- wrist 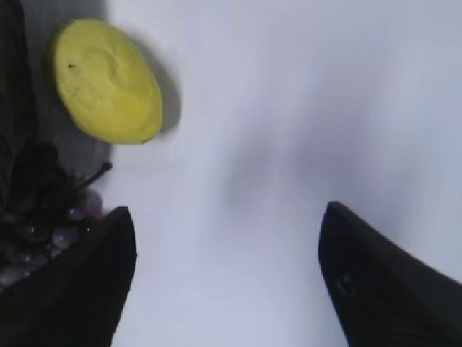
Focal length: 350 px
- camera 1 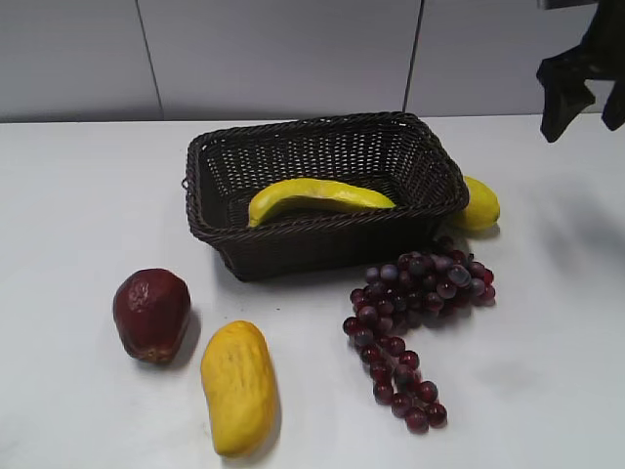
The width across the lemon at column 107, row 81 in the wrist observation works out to 5 centimetres.
